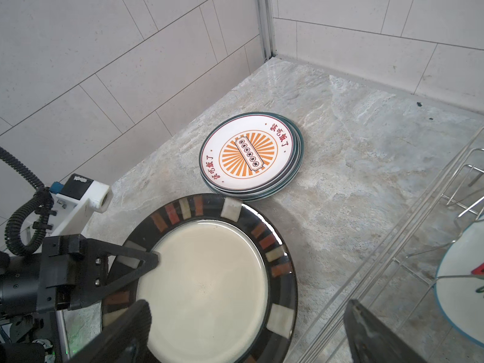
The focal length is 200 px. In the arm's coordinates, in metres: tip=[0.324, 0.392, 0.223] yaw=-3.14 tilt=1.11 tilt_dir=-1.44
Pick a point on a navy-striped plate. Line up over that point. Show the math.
Navy-striped plate: at (196, 207)
Going straight down, the gripper lands at: (275, 335)
Error right in the image ≈ -0.091 m
Error up in the image ≈ 0.142 m
Image right, in the arm's axes = (cos(yaw), sin(yaw)) = (cos(-3.14), sin(-3.14)) = (-1.000, -0.002)
Image up, in the arm's axes = (-sin(yaw), cos(yaw)) = (0.002, -1.000)
Move = error right * image right + error up * image up = -0.091 * (-1.000, -0.002) + 0.142 * (0.002, -1.000) = (0.091, -0.142) m
New position = tip + move = (0.324, 0.392) + (0.091, -0.142) = (0.415, 0.250) m
Length of the move = sqrt(0.091^2 + (-0.142)^2) = 0.169 m
Lined up already (within 0.02 m)? 0.169 >= 0.02, so no
